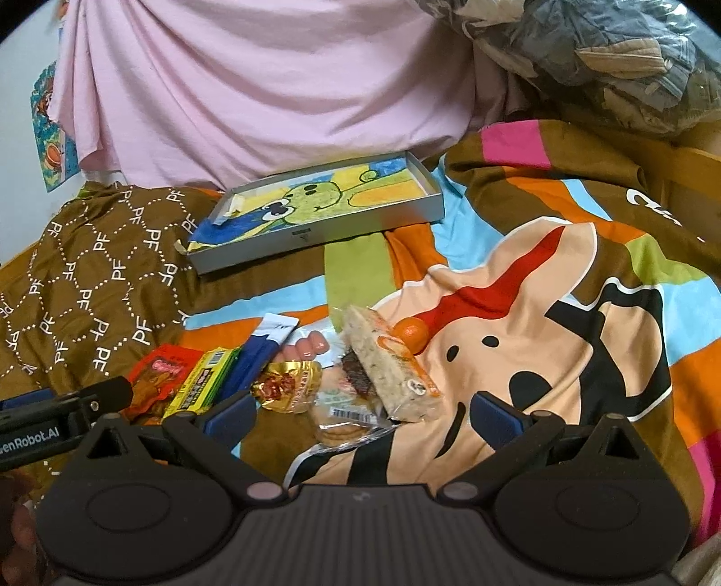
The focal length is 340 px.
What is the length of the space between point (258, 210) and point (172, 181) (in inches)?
8.75

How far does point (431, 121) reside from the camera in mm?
544

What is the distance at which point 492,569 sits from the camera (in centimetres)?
3.3

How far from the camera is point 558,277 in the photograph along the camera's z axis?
0.256 metres

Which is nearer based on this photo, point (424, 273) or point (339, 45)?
point (424, 273)

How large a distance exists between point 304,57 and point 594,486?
2.322 feet

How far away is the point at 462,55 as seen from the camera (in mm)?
509

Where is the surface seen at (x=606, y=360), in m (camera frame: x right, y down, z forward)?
(0.166, 0.032, 0.181)

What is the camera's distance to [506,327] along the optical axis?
0.276 m

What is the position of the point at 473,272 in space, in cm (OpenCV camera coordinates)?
(12.0, -4.5, 34.9)

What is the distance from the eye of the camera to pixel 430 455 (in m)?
0.216

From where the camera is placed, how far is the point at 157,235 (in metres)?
0.419

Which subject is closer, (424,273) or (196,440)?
(196,440)

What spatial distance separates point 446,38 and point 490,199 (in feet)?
1.345

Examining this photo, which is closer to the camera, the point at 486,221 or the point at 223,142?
the point at 486,221

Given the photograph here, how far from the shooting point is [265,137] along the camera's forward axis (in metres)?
0.535

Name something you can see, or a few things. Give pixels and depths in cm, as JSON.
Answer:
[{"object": "striped cartoon blanket", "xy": [563, 315], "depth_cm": 22.7}]

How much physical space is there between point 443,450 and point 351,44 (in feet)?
2.236
